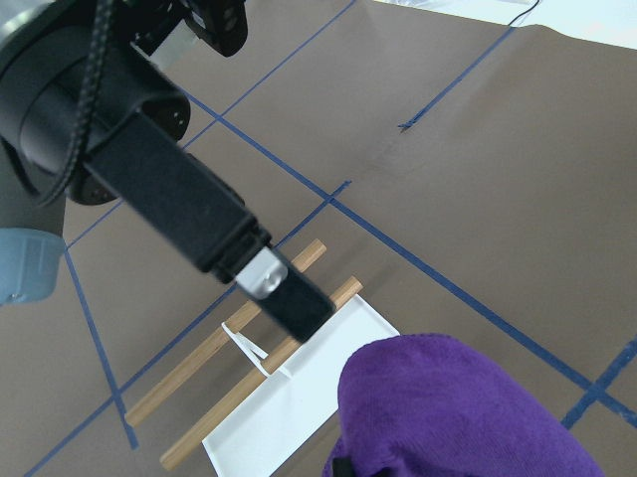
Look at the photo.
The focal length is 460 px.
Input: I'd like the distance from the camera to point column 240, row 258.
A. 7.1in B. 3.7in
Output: A. 7.1in
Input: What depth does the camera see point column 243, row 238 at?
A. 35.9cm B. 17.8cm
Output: B. 17.8cm
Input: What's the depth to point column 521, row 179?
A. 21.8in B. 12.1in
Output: A. 21.8in
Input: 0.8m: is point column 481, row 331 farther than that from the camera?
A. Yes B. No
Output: B. No
